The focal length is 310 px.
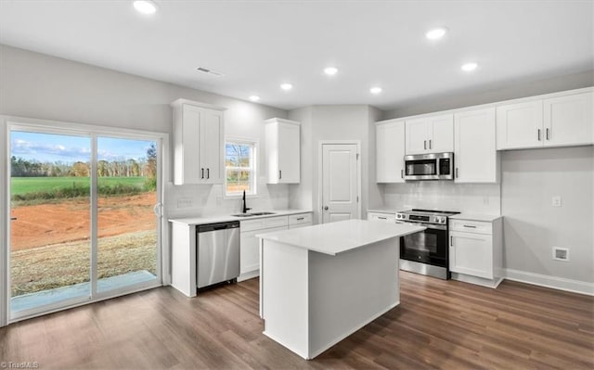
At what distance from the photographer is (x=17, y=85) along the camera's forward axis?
311cm

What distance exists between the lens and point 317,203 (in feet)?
17.8

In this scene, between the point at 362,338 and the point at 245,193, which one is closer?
the point at 362,338

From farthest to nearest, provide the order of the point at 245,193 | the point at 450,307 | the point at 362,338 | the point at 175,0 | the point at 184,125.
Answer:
the point at 245,193
the point at 184,125
the point at 450,307
the point at 362,338
the point at 175,0

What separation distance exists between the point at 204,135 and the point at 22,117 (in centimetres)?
191

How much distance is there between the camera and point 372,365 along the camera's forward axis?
2.37 metres

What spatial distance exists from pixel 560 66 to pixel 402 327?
3558mm

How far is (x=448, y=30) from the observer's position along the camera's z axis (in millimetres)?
2766

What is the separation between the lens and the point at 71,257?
3.53 metres

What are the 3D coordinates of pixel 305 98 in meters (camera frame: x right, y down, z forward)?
(0.14, -1.41, 5.02)

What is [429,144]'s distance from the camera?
4910mm

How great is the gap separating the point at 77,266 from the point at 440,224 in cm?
472

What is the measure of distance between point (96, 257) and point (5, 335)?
3.37 feet

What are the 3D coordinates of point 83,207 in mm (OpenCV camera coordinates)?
(-2523, 264, 3627)

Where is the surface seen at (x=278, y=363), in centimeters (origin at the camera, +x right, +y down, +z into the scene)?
(-14, 140, 240)

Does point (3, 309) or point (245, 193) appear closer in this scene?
point (3, 309)

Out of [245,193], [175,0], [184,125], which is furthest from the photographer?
[245,193]

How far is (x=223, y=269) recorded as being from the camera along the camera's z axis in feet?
13.5

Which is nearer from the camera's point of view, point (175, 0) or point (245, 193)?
point (175, 0)

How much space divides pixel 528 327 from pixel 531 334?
0.46 feet

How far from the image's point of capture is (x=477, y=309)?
3385 millimetres

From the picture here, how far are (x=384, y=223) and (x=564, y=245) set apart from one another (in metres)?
2.52

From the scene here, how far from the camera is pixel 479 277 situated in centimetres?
416
